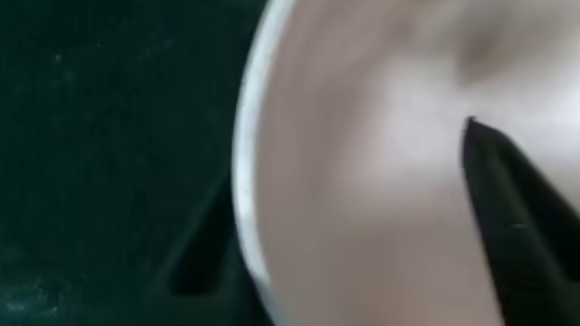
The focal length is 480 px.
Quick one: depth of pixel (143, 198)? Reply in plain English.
Approximately 161 mm.

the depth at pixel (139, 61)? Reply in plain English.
Roughly 138 mm.

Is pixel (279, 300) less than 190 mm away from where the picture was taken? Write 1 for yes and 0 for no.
1

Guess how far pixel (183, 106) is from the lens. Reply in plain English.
Approximately 145 mm.

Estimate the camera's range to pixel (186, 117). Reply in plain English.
147 mm.

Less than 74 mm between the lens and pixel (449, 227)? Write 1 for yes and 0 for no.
0

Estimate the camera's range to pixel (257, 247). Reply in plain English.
The depth is 80 mm.

